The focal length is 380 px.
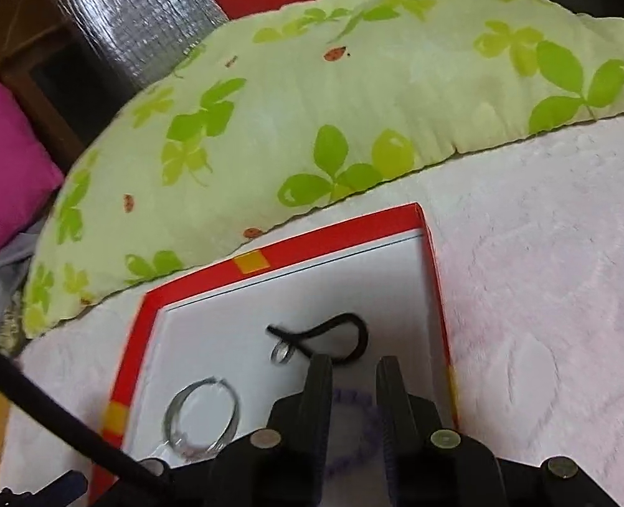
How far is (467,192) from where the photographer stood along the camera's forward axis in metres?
0.276

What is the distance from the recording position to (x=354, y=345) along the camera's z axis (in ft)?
0.746

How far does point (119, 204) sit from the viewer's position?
38.3 cm

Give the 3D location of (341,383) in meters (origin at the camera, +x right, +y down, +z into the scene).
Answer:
(0.017, 0.076, 0.215)

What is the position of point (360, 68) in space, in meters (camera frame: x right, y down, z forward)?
(0.036, -0.146, 0.277)

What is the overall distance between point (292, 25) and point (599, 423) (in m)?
0.531

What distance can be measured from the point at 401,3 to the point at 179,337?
1.241ft

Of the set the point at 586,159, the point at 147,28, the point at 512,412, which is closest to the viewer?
the point at 512,412

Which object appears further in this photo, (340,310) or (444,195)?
(444,195)

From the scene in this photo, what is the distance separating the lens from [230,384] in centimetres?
25.6

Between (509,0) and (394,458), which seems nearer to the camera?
(394,458)

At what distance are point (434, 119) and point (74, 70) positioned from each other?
0.974 metres

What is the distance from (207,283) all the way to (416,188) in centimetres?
19.3

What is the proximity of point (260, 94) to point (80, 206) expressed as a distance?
0.279 m

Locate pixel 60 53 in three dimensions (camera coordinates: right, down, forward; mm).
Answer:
(-674, -523, 747)

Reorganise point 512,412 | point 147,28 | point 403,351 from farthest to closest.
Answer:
point 147,28, point 403,351, point 512,412

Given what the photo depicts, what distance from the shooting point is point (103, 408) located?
0.317m

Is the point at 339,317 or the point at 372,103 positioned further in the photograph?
the point at 372,103

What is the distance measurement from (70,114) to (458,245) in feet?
3.162

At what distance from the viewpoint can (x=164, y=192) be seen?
0.359 m

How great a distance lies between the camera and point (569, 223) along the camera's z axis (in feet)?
0.703

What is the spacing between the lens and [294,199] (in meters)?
0.325

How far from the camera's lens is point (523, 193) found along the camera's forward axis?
0.817ft
